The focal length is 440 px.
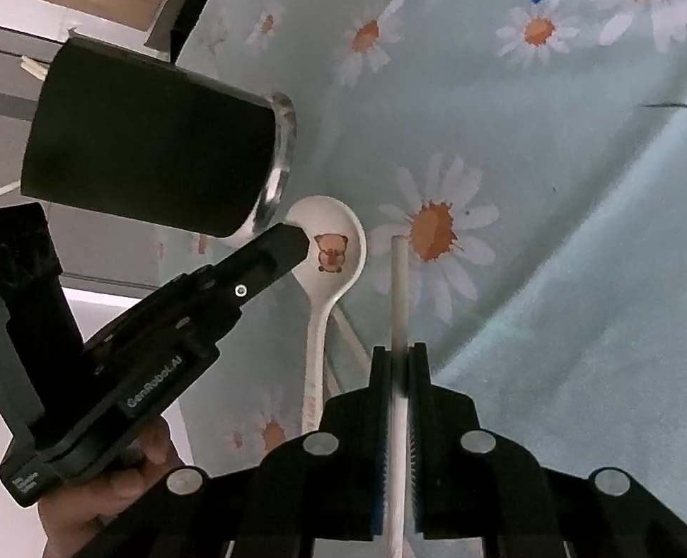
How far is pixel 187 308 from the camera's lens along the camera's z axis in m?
0.173

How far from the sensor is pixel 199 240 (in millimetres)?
385

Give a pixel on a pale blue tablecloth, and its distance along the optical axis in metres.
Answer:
(611, 221), 0.111 metres

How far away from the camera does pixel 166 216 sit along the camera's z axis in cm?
26.3

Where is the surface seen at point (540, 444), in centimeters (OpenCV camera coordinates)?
(6.1, 5.4, 12.1)

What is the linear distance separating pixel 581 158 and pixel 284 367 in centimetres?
18.6

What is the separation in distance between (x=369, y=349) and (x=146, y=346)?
9.3 cm

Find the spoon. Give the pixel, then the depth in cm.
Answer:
(330,242), 20.5 cm

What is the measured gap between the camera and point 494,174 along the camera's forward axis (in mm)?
147

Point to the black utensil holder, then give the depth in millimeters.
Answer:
(152, 150), 224 millimeters

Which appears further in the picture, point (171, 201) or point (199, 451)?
point (199, 451)

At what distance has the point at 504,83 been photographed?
5.74 inches

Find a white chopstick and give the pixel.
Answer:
(397,321)

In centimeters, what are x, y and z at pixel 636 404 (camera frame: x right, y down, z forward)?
(8.1, 3.7, 9.8)

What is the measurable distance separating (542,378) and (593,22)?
4.97 inches

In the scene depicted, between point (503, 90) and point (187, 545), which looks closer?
point (187, 545)

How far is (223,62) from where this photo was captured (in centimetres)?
43.7

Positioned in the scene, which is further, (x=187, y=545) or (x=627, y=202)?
(x=627, y=202)

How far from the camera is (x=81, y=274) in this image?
149.7 centimetres

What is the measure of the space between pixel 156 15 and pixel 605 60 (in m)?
1.217

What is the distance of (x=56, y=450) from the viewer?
0.393 feet
